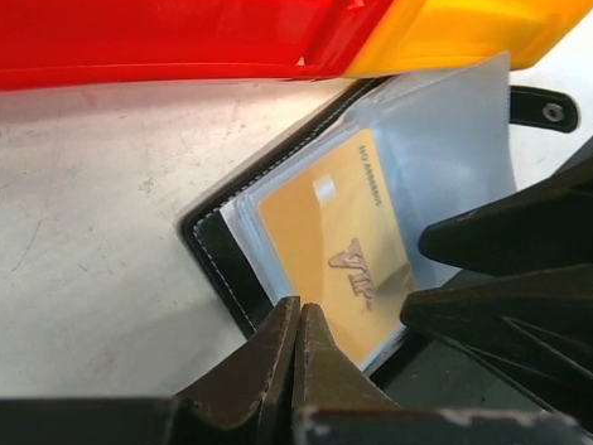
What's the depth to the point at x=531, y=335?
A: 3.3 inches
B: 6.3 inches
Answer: B
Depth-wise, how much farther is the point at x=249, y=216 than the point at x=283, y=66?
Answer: 1.2 inches
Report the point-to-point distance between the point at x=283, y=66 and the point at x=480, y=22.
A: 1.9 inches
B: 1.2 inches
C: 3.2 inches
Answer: C
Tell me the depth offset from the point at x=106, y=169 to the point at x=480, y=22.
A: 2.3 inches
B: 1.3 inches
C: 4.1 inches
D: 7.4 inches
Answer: B
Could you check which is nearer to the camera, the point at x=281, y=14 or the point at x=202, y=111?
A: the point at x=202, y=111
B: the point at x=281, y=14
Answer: B
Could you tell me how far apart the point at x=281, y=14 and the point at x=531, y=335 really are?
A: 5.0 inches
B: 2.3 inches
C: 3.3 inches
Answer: A
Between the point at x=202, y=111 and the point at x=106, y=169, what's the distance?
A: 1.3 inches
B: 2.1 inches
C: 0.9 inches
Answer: A
